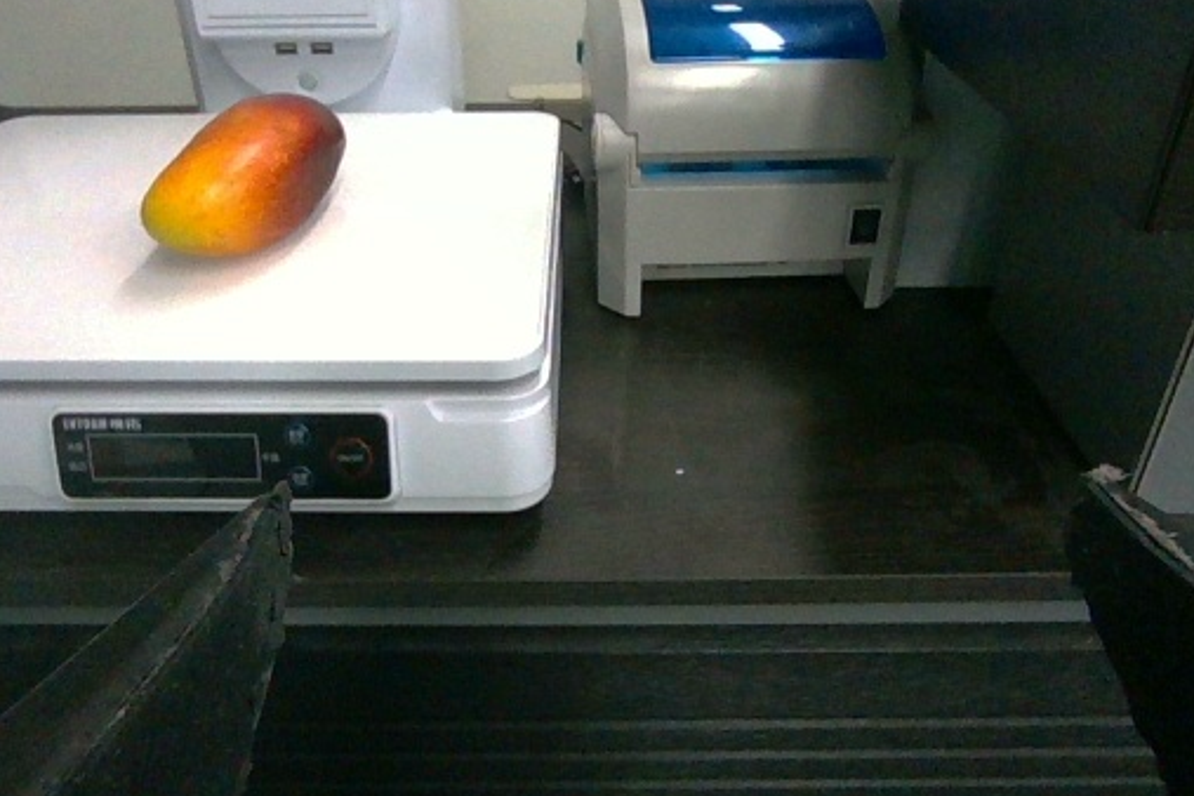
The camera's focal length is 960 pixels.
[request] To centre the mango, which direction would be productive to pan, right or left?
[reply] left
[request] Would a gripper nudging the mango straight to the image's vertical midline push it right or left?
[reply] right
